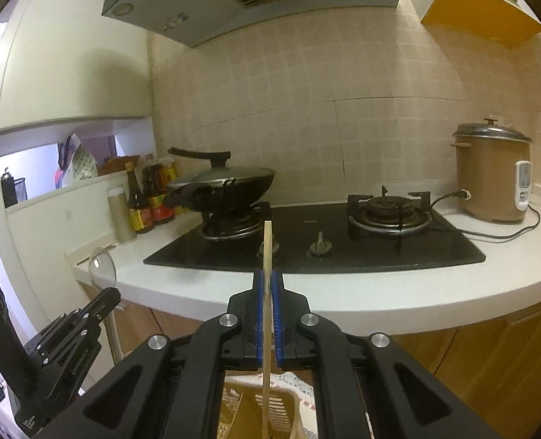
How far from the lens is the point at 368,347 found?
0.06m

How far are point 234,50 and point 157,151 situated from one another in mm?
592

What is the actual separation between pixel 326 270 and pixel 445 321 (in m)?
0.21

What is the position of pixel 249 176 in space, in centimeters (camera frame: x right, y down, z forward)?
(-4.7, -9.8, 50.3)

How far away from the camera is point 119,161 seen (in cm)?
80.1

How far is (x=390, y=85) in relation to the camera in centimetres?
61.2

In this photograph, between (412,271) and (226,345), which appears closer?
(226,345)

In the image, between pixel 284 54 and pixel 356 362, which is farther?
pixel 284 54

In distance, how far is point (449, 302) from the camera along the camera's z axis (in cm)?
21.1

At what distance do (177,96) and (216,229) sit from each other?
2.256ft

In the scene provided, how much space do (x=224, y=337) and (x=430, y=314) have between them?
28.2 cm

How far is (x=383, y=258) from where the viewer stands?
34.5cm

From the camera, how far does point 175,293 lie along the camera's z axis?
1.145 feet

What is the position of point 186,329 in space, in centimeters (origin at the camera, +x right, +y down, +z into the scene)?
(-17.2, 22.5, 40.3)

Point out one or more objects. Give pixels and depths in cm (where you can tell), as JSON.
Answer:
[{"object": "white counter", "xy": [379, 295], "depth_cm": 26.7}, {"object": "pale wooden chopstick", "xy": [267, 247]}, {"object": "basket", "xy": [247, 416]}]

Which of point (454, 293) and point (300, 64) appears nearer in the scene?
point (454, 293)

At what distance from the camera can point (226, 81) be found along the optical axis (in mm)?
776

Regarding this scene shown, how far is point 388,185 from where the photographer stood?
2.400 ft
